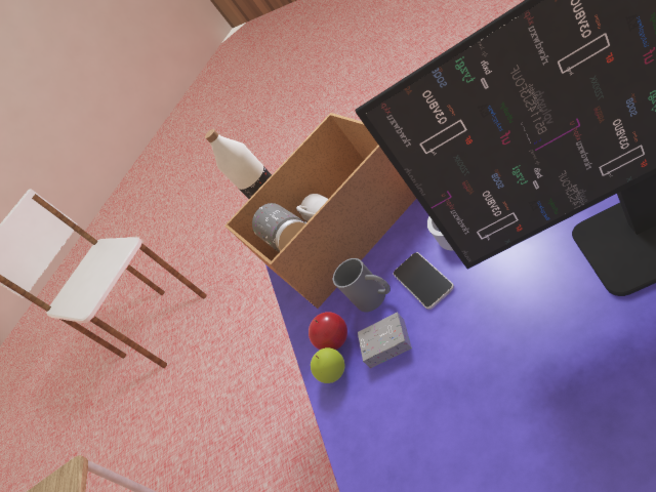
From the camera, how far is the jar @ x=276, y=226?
1.22 m.
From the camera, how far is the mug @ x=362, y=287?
1.10 m.
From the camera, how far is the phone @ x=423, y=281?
1.11 m.
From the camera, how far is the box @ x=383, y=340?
1.04 m.
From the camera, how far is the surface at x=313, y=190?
1.44 m.
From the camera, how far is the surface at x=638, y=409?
0.76 m.
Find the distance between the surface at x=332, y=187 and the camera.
1.46 m.
